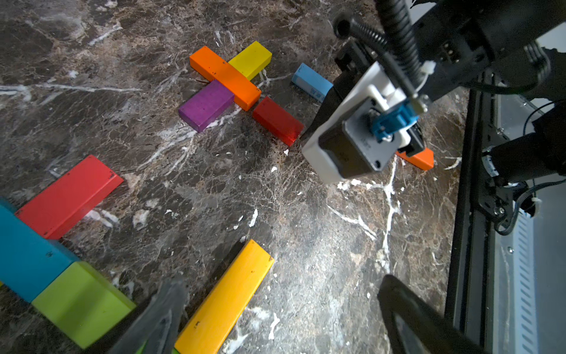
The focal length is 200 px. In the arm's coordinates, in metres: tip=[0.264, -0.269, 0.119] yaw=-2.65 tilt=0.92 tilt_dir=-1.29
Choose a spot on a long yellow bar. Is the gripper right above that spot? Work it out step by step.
Long yellow bar: pixel (223, 297)
Spot straight below the gripper: (250, 275)
Offset right in the picture: about -0.021 m
Offset up in the picture: about -0.015 m
Picture right, in the arm's axes = (cos(yaw), sin(yaw)) = (cos(-2.65), sin(-2.65)) = (-0.882, -0.472)
Picture up, in the arm's axes = (-sin(yaw), cos(yaw)) = (0.472, -0.882)
Move = offset right * picture right + offset up * picture up = -0.021 * (-0.882, -0.472) + (-0.015) * (0.472, -0.882) = (0.011, 0.023) m
New position = tip + move = (0.264, -0.269) + (0.011, 0.023) = (0.275, -0.246) m
Length of the move = sqrt(0.011^2 + 0.023^2) = 0.025 m
Lined up (within 0.02 m)? 0.025 >= 0.02, so no
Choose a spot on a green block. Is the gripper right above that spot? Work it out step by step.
Green block: pixel (81, 301)
Spot straight below the gripper: (250, 275)
Offset right in the picture: about -0.118 m
Offset up in the picture: about -0.014 m
Picture right, in the arm's axes = (cos(yaw), sin(yaw)) = (cos(-2.65), sin(-2.65)) = (-0.882, -0.472)
Picture up, in the arm's axes = (-sin(yaw), cos(yaw)) = (0.472, -0.882)
Move = offset right * picture right + offset up * picture up = -0.118 * (-0.882, -0.472) + (-0.014) * (0.472, -0.882) = (0.097, 0.068) m
New position = tip + move = (0.264, -0.269) + (0.097, 0.068) = (0.361, -0.201) m
Length of the move = sqrt(0.097^2 + 0.068^2) = 0.118 m
Lined up (within 0.02 m)? 0.118 >= 0.02, so no
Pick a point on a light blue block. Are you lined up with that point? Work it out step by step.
Light blue block: pixel (311, 81)
Spot straight below the gripper: (250, 275)
Offset right in the picture: about 0.074 m
Offset up in the picture: about 0.231 m
Picture right, in the arm's axes = (cos(yaw), sin(yaw)) = (cos(-2.65), sin(-2.65)) = (-0.882, -0.472)
Picture up, in the arm's axes = (-sin(yaw), cos(yaw)) = (0.472, -0.882)
Move = offset right * picture right + offset up * picture up = 0.074 * (-0.882, -0.472) + 0.231 * (0.472, -0.882) = (0.044, -0.239) m
New position = tip + move = (0.264, -0.269) + (0.044, -0.239) = (0.308, -0.508) m
Length of the move = sqrt(0.044^2 + (-0.239)^2) = 0.243 m
Lined up (within 0.02 m)? 0.243 >= 0.02, so no
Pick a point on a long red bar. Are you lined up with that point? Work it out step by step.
Long red bar: pixel (68, 196)
Spot straight below the gripper: (250, 275)
Offset right in the picture: about -0.148 m
Offset up in the picture: about 0.054 m
Picture right, in the arm's axes = (cos(yaw), sin(yaw)) = (cos(-2.65), sin(-2.65)) = (-0.882, -0.472)
Picture up, in the arm's axes = (-sin(yaw), cos(yaw)) = (0.472, -0.882)
Move = offset right * picture right + offset up * picture up = -0.148 * (-0.882, -0.472) + 0.054 * (0.472, -0.882) = (0.156, 0.022) m
New position = tip + move = (0.264, -0.269) + (0.156, 0.022) = (0.420, -0.247) m
Length of the move = sqrt(0.156^2 + 0.022^2) = 0.158 m
Lined up (within 0.02 m)? 0.158 >= 0.02, so no
